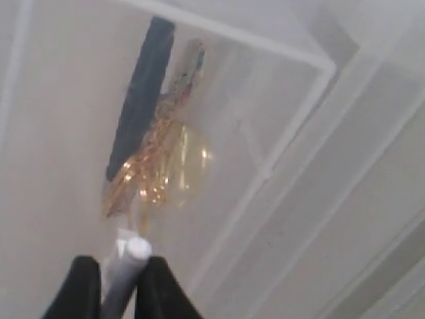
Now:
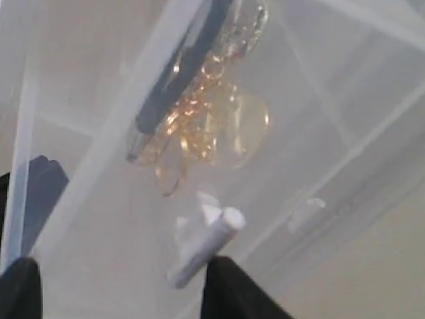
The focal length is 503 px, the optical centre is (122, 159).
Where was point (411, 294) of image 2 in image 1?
out of view
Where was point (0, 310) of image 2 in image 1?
on the gripper
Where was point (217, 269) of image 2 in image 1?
on the gripper
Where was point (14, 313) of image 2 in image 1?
on the gripper
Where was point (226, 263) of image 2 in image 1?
on the gripper
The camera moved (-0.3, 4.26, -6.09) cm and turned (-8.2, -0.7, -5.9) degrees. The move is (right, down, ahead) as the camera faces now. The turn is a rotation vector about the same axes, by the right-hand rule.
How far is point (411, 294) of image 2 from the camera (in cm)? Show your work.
In image 1: out of view, so can't triangulate
Depth ≈ 26.7 cm
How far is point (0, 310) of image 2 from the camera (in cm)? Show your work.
In image 1: it moves with the camera, so can't triangulate
Depth ≈ 9.1 cm
